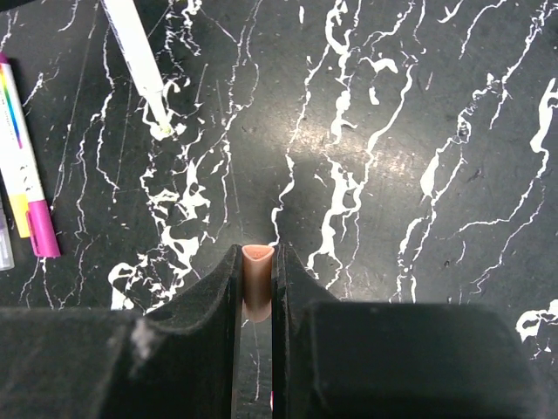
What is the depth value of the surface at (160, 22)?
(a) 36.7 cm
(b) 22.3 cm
b
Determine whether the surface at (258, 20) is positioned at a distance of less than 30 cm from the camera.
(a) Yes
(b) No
a
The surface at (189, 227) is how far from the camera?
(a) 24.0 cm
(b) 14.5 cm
a
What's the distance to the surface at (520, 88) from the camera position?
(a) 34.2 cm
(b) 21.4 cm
b
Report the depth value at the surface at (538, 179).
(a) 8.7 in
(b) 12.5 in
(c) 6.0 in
a
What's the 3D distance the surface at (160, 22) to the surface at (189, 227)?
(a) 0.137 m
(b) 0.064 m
a
